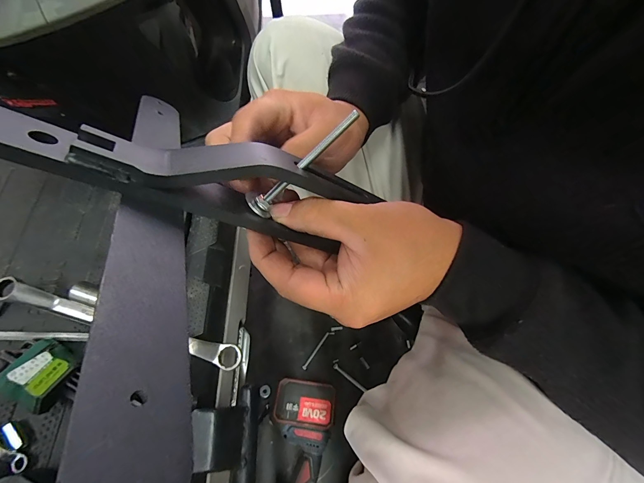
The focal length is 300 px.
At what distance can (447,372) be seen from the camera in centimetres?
23.3

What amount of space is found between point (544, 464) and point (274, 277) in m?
0.179

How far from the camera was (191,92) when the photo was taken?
43.2 cm

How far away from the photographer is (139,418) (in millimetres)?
88

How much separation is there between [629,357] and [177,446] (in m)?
0.235

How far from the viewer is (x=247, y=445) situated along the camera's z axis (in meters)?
0.310

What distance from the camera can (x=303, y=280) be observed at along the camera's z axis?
185 mm

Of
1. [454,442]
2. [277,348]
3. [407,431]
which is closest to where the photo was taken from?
[454,442]

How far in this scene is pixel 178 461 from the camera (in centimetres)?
8.5

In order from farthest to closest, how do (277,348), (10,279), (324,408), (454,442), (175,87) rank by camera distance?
(277,348) → (324,408) → (175,87) → (10,279) → (454,442)

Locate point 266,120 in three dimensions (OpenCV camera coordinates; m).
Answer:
(-0.039, -0.087, 0.216)

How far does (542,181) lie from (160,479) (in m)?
0.250

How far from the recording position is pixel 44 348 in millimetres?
296

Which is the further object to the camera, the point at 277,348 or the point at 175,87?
the point at 277,348

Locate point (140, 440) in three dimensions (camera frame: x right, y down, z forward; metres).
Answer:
(-0.050, 0.055, 0.084)

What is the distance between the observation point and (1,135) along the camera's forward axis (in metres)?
0.126

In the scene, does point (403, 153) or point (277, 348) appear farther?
point (277, 348)

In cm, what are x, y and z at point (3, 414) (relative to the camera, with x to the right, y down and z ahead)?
(-30.2, 16.5, 28.7)

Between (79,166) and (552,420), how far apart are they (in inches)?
11.48

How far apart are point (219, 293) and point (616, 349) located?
1.195ft

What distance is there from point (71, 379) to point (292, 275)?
263 millimetres

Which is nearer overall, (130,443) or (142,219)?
(130,443)

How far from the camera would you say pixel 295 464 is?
562 millimetres
